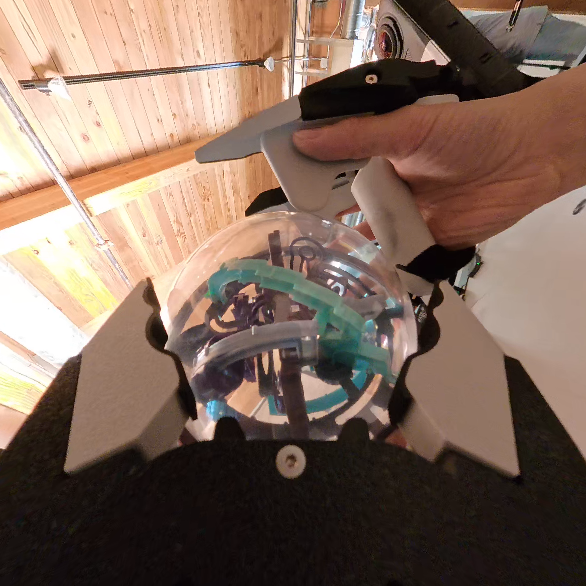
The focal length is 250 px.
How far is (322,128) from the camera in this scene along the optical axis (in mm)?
129

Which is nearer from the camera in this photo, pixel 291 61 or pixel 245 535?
pixel 245 535

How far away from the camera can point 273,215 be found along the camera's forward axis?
0.146 m

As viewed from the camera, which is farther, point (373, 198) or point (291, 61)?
point (291, 61)

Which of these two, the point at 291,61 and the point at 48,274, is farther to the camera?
the point at 291,61

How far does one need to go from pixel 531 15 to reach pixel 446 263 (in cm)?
312.1

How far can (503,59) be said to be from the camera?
0.139 metres

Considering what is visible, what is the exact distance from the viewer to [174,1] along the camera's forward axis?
196.5cm

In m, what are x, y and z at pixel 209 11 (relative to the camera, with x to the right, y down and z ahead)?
(-0.748, -2.530, 2.211)

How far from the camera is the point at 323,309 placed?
116 mm

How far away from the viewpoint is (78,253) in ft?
7.186

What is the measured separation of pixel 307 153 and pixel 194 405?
0.429ft

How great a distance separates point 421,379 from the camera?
0.072 m

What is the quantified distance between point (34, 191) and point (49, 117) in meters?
0.519

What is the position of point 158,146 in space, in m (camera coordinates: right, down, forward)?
(-1.286, -1.403, 2.357)

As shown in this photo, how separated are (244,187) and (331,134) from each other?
150.58 inches

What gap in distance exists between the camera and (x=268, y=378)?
0.385 feet

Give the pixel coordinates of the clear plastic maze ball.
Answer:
(285,320)
